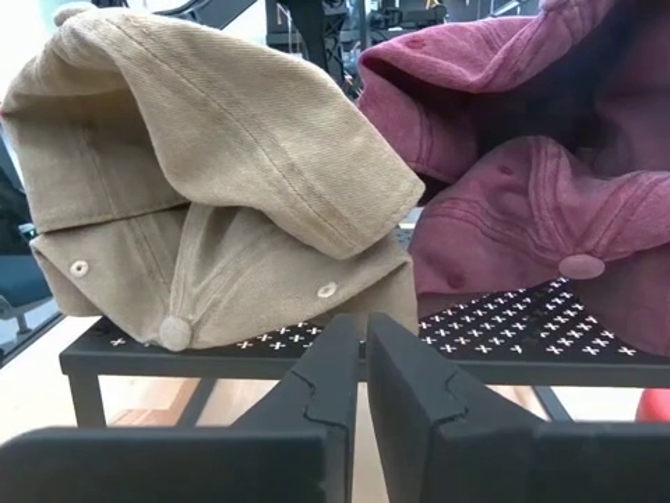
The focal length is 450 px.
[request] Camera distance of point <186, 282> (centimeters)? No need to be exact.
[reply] 22
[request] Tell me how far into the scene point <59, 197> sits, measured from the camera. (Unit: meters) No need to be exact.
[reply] 0.22
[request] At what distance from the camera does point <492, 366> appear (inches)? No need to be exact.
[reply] 9
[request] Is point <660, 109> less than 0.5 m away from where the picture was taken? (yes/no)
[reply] yes
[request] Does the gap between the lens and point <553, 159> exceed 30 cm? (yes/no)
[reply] no
